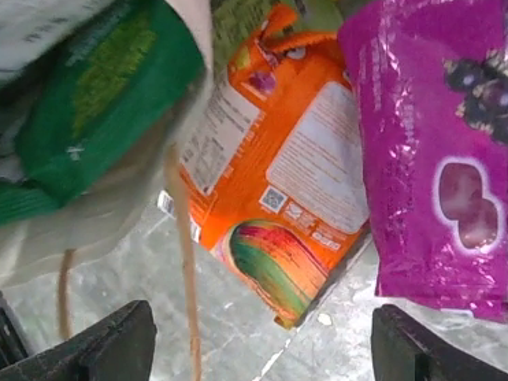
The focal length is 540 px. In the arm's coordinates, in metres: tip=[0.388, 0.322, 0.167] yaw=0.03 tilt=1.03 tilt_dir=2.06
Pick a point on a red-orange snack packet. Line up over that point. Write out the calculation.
Red-orange snack packet: pixel (270, 165)
Where the gripper would land: (400, 287)
Offset right in the image ~ -0.081 m
Offset up in the image ~ 0.058 m
Image right, in the arm's axes = (cos(yaw), sin(yaw)) = (cos(0.03), sin(0.03)) = (1.000, 0.030)
Image up, in the arm's axes = (-sin(yaw), cos(yaw)) = (-0.030, 1.000)
Move = offset right * image right + offset up * image up = -0.081 * (1.000, 0.030) + 0.058 * (-0.030, 1.000) = (-0.083, 0.056) m
Goal = tip + move = (0.388, 0.322) + (-0.083, 0.056) = (0.305, 0.378) m
Distance to move = sqrt((-0.083)**2 + 0.056**2) = 0.100 m
Lined up before moving (within 0.02 m)? 0.100 >= 0.02, so no
